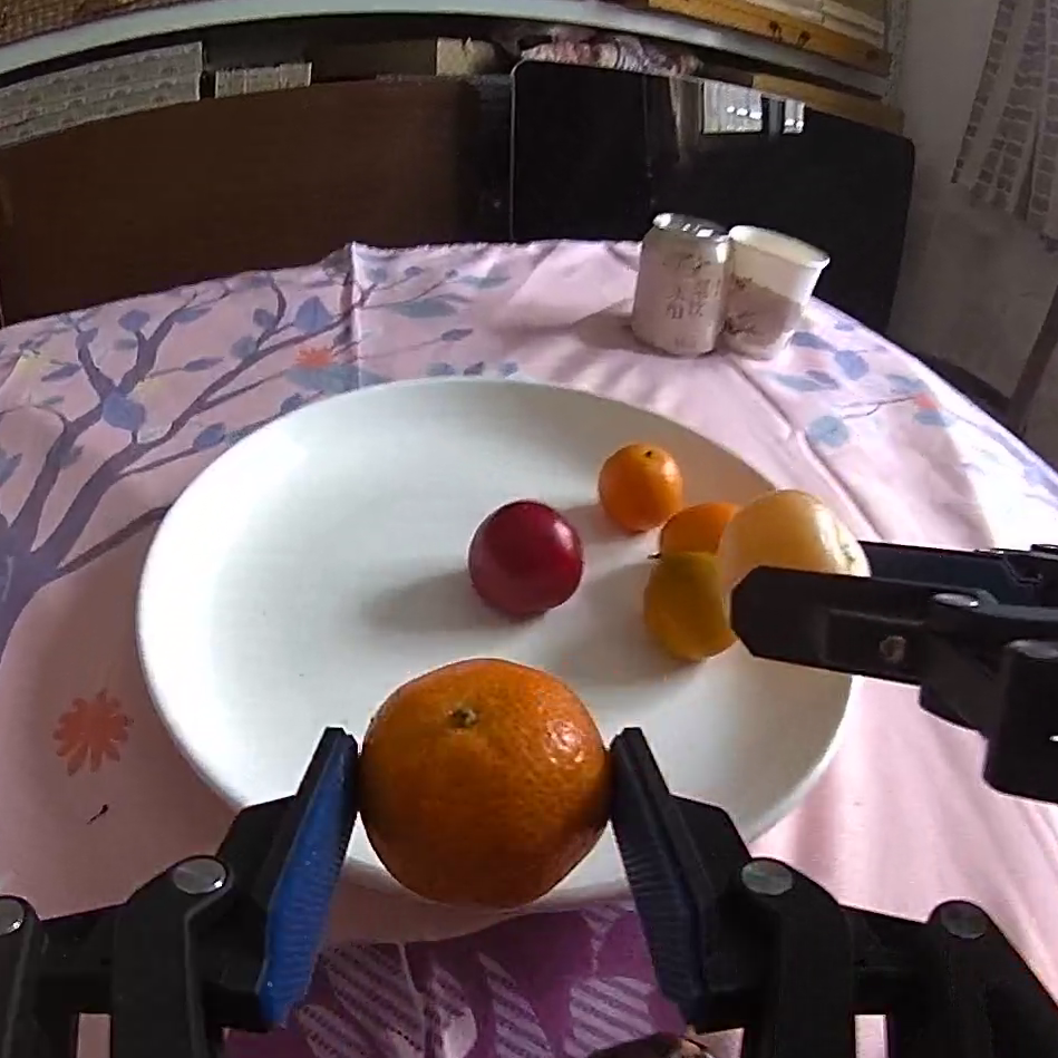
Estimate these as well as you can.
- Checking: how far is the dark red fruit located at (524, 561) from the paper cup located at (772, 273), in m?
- 0.328 meters.
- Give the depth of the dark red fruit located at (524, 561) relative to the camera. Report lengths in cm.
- 23.5 centimeters.
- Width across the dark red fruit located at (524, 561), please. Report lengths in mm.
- 40 millimeters.
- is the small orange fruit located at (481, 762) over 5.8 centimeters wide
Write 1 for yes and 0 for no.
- 0
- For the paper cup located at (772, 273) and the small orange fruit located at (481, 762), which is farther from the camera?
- The paper cup.
